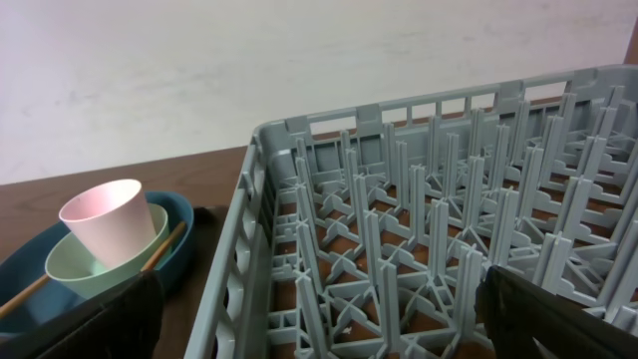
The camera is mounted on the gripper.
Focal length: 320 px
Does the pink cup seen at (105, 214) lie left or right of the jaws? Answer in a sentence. With the gripper as reference, the pink cup seen at (105, 214) sits to the left.
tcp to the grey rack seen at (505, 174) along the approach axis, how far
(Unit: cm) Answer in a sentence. Looking down the gripper's axis, the fingertips are behind the grey rack seen at (505, 174) by 29.3cm.
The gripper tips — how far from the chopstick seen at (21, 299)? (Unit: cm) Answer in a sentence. The separation between the fingertips and the chopstick seen at (21, 299) measures 33.5cm.
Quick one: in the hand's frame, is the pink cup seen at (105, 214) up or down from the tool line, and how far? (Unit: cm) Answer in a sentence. For the arm to point straight at the pink cup seen at (105, 214), its up/down shift in the tool frame is 8.6cm down.
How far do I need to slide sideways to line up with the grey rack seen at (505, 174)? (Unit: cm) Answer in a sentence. The arm's lateral step to align the jaws with the grey rack seen at (505, 174) is 23.2cm right.
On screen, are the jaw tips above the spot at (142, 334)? Yes.
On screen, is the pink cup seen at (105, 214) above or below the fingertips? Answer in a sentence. In the camera image, the pink cup seen at (105, 214) is above the fingertips.
